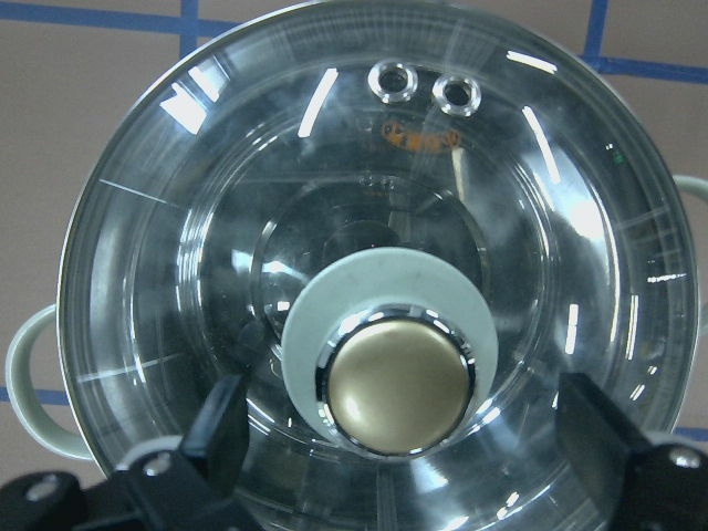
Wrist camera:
- For alignment with the brass knob at [396, 387], what lateral step should the arm take in centimetres?
- Left: 0.2 centimeters.
- wrist view, how much up or down to line the jaws with the brass knob at [396, 387] in centimetres?
- Up: 1.0 centimeters.
